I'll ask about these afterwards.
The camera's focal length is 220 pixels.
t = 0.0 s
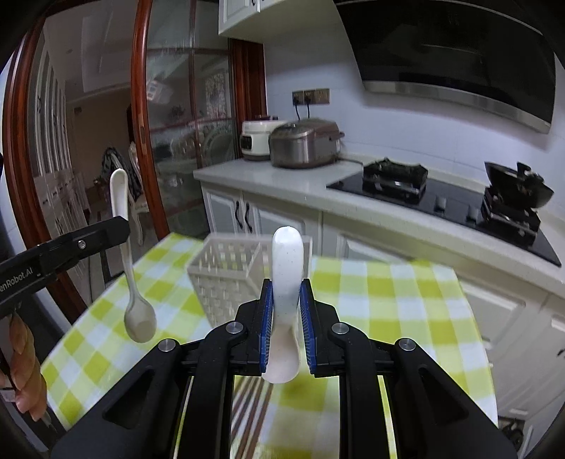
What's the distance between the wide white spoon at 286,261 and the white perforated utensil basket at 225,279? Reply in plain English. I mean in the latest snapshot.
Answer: Around 0.147 m.
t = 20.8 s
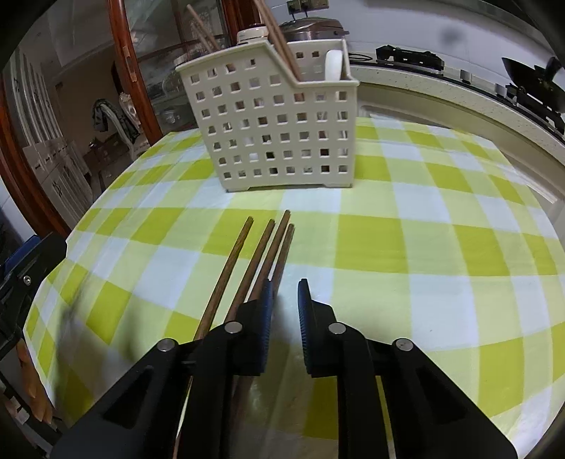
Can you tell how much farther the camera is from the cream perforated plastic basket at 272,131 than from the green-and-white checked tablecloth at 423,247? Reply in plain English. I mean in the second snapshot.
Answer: 0.025 m more distance.
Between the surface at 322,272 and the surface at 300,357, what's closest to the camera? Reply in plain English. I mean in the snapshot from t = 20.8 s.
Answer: The surface at 300,357 is closer to the camera.
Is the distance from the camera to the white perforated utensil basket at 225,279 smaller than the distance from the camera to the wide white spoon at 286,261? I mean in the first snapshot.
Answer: no
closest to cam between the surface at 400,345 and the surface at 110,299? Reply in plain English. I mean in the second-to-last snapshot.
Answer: The closer one is the surface at 400,345.
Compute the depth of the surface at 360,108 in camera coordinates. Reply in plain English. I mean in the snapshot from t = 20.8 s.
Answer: The surface at 360,108 sits about 0.478 m away.
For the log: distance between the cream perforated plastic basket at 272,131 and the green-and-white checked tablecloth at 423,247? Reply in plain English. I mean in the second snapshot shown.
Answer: 0.163 m
